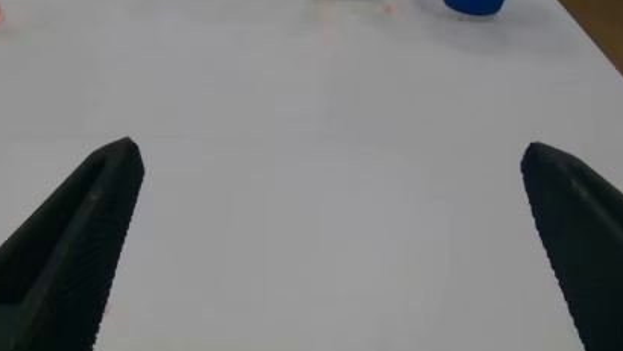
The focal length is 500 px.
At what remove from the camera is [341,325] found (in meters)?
0.24

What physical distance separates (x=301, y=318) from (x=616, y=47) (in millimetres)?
2277

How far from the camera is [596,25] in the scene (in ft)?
7.20

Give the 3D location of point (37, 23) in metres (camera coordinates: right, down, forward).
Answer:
(-0.251, -0.139, 0.442)

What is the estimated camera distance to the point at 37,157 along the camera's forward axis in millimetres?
315

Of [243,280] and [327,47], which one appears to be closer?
[243,280]

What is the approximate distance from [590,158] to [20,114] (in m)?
0.41

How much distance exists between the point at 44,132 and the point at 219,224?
0.490 ft

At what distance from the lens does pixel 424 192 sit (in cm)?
31.7

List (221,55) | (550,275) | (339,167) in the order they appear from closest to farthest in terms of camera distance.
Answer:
1. (550,275)
2. (339,167)
3. (221,55)

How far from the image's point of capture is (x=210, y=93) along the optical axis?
0.38 meters

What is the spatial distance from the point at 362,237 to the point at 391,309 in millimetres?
48

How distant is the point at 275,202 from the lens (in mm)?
300

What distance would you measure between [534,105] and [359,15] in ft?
0.63

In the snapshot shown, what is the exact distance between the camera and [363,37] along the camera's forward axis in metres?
0.46

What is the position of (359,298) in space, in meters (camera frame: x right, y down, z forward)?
(0.025, 0.063, 0.255)

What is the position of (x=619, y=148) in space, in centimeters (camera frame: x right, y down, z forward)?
(22.4, -2.0, 36.5)

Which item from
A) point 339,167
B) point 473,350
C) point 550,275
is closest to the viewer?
point 473,350

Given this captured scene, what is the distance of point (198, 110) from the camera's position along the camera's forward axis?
1.191ft

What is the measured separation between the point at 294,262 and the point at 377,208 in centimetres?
6.6

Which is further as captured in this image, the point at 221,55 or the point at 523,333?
the point at 221,55

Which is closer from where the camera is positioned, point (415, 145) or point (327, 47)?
point (415, 145)

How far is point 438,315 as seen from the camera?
0.825 ft
